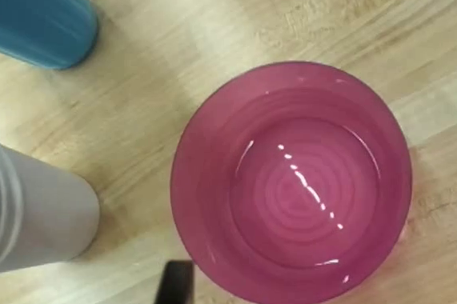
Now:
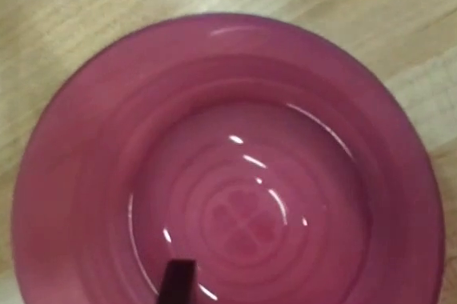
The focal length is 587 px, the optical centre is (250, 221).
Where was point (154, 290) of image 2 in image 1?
[244, 237]
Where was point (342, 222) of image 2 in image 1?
[362, 189]
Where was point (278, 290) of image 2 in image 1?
[322, 233]
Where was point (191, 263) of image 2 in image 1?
on the gripper
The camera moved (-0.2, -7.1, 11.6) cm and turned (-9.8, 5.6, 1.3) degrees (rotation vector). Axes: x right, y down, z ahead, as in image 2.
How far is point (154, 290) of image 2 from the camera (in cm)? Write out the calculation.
Same point in image 1: (244, 237)
Lens distortion: small
Corrected for the turn = (244, 237) rotated by (9.8, -5.6, -1.3) degrees = (185, 137)
Parallax in y = 137 − 290 = -153 px
Pixels from centre = 137 − 221 = -84 px
Depth = (focal length × move down − pixels from centre × move ahead) / parallax = (587 × (-7.1) − (-84) × 11.6) / (-153) = (-4167.7 − (-974.4)) / (-153) = -3193.3 / (-153) = 20.9 cm
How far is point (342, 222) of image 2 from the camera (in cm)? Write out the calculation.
Same point in image 1: (362, 189)
Lens distortion: small
Corrected for the turn = (362, 189) rotated by (9.8, -5.6, -1.3) degrees = (303, 85)
Parallax in y = 85 − 222 = -137 px
Pixels from centre = 85 − 221 = -136 px
Depth = (focal length × move down − pixels from centre × move ahead) / parallax = (587 × (-7.1) − (-136) × 11.6) / (-137) = (-4167.7 − (-1577.6)) / (-137) = -2590.1 / (-137) = 18.9 cm
